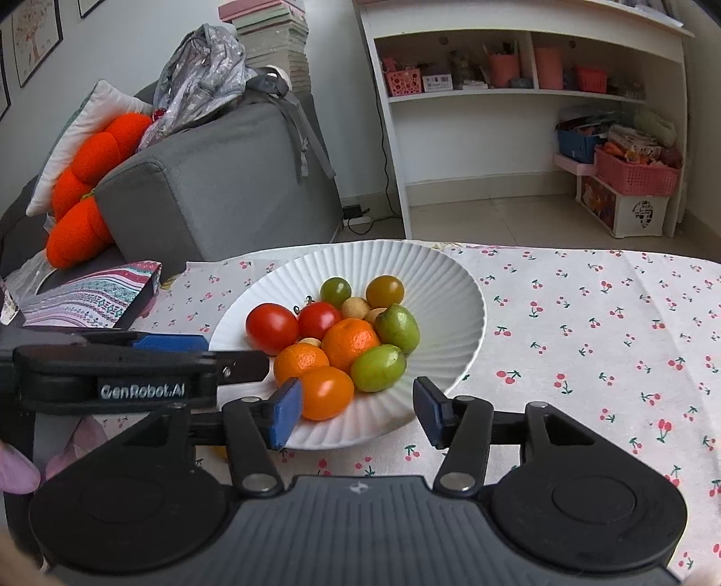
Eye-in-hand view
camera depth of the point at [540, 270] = 29 centimetres.
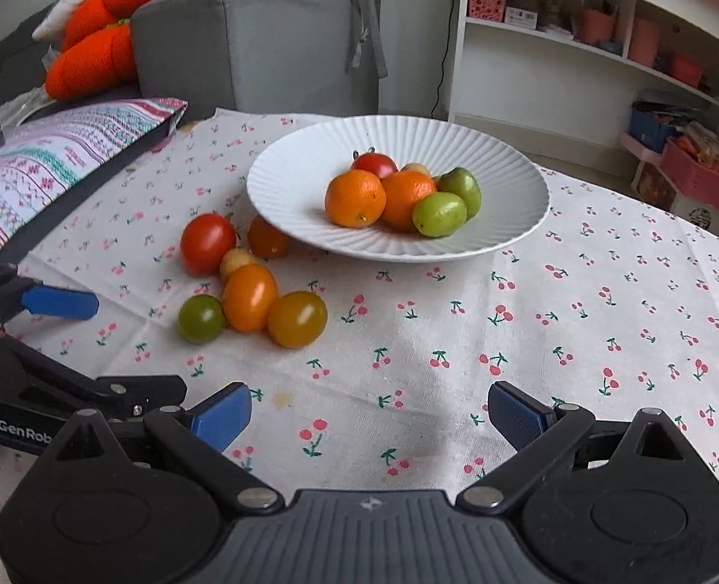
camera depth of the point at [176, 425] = 8 centimetres.
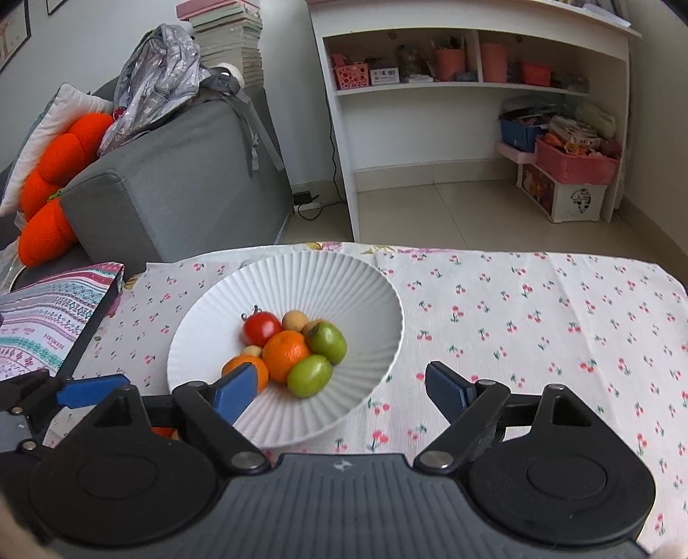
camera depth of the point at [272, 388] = 26 centimetres.
